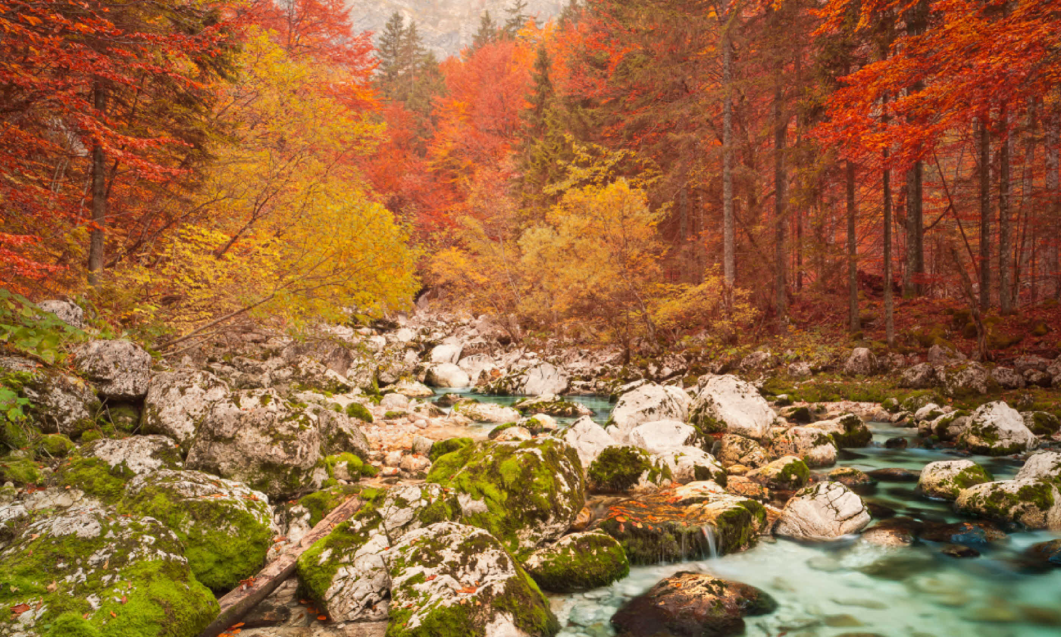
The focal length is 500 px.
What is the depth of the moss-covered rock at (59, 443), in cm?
580.9
